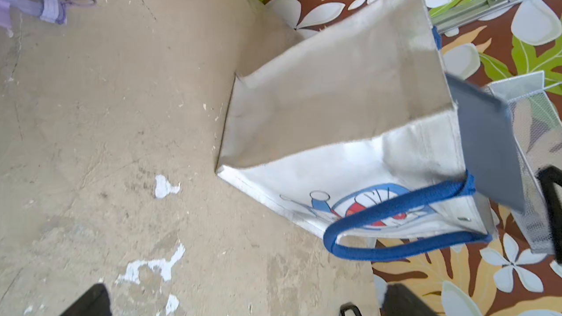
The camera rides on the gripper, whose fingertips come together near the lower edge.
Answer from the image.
Does the white canvas bag at (331, 102) lie on the left-hand or right-hand side of the gripper?
right
In the approach direction, what's the distance between the fingertips and the white canvas bag at (331, 102)?
226 mm
